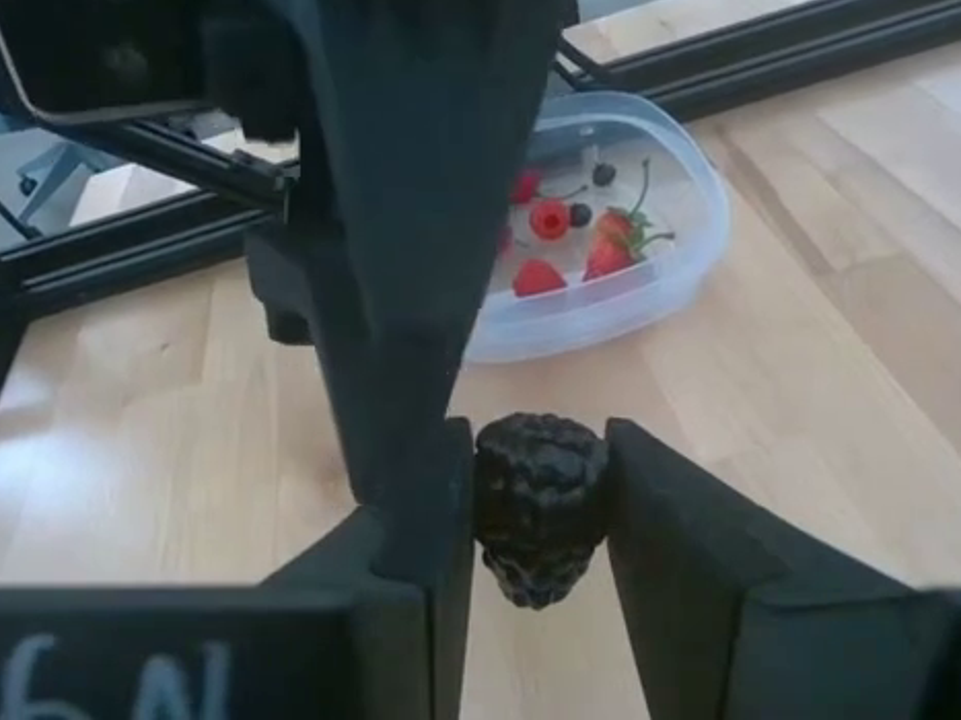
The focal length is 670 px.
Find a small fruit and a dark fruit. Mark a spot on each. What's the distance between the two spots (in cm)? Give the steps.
Small fruit: pixel (548, 219), depth ≈ 41.3 cm
Dark fruit: pixel (544, 455), depth ≈ 9.2 cm
Offset across the image ≈ 9.8 cm
Depth offset = 41.3 - 9.2 = 32.1 cm
Distance = sqrt(offset across the image^2 + depth offset^2) = sqrt(9.8^2 + 32.1^2) = 33.6 cm
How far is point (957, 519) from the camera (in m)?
0.246
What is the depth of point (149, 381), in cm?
39.8
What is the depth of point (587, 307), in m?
0.305
